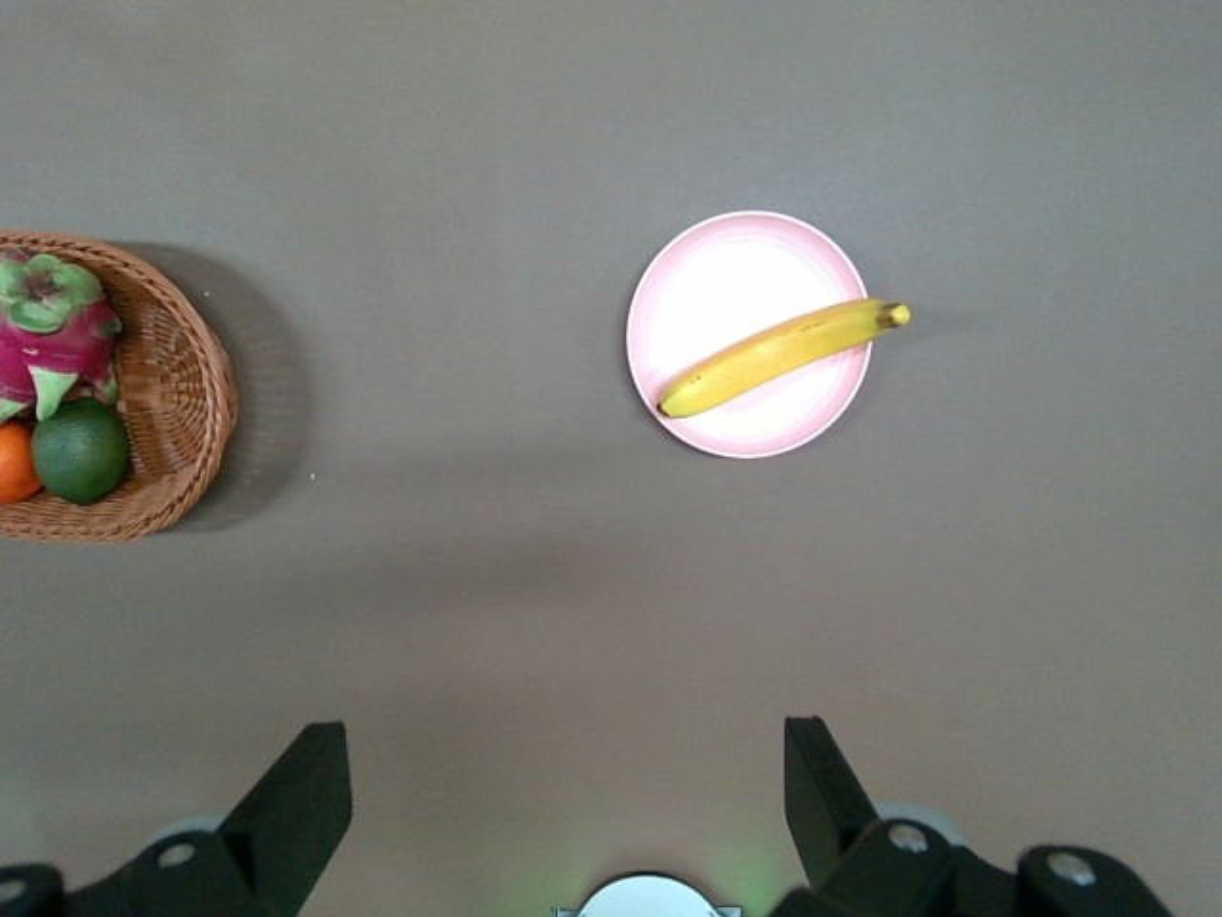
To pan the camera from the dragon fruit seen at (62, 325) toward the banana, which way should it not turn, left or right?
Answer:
left
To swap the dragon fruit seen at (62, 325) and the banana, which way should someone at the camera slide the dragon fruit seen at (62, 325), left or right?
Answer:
right
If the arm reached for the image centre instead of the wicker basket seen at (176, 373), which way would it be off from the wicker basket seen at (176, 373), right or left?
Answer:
right
